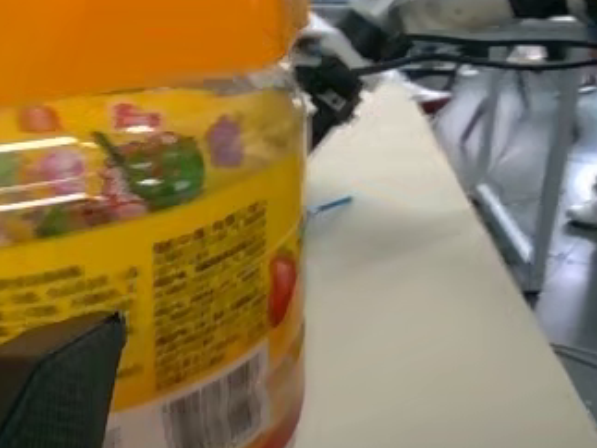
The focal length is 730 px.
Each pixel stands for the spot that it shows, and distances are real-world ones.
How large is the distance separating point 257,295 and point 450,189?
1.405ft

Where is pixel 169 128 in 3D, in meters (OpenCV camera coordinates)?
(-0.020, -0.014, 0.113)

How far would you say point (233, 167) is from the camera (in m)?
0.122

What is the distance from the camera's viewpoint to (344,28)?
0.543m

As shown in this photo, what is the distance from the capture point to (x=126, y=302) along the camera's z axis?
0.115 metres

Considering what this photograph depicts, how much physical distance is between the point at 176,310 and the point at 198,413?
2.5 cm

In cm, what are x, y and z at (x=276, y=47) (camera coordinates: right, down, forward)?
(-0.4, -3.1, 13.3)

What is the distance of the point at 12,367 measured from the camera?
0.073m

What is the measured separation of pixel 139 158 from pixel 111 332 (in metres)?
0.030

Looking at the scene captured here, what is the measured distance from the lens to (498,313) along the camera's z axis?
0.407 metres

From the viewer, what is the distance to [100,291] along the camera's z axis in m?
0.112

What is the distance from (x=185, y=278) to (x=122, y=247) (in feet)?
0.044

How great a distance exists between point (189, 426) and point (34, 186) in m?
0.055

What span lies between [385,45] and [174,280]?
454 millimetres

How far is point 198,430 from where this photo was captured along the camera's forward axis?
0.447 ft

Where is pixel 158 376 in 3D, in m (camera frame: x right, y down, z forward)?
(-0.024, 0.026, 0.125)

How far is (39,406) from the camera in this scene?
2.78 inches

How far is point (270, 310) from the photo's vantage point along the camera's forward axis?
142 millimetres
